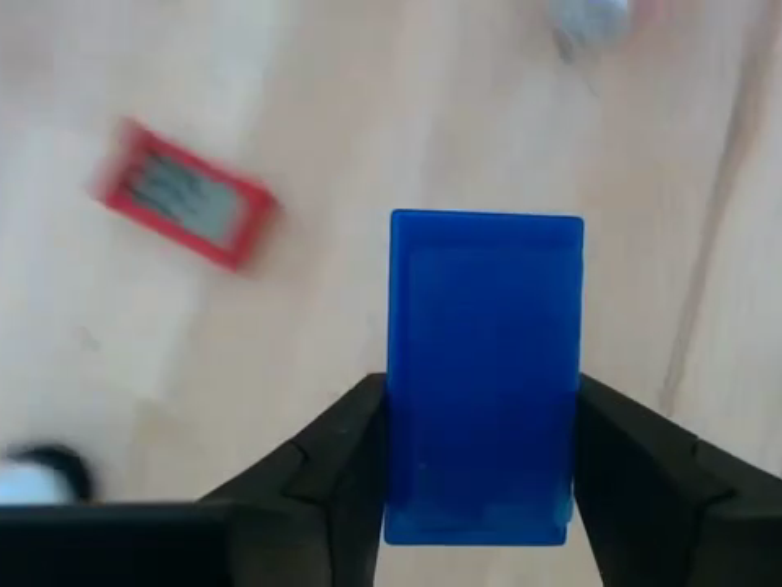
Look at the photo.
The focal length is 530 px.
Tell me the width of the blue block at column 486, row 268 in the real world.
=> 33 mm
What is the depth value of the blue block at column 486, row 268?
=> 92 mm
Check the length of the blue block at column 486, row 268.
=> 60 mm
